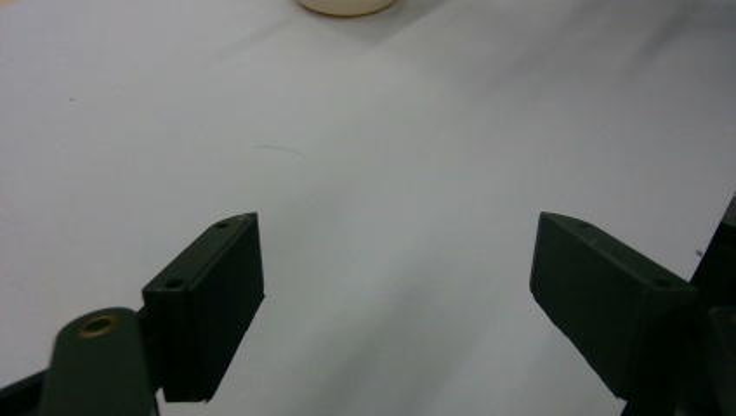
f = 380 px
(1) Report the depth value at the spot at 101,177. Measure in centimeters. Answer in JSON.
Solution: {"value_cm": 20.8}
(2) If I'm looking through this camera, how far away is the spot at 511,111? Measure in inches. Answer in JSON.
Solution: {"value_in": 9.6}
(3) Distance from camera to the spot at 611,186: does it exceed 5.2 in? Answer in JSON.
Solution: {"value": true}
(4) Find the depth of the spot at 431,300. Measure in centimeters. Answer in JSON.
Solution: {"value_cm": 17.0}
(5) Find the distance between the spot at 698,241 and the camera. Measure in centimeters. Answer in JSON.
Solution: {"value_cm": 19.0}
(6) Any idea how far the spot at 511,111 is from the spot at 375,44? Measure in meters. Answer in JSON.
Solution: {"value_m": 0.114}
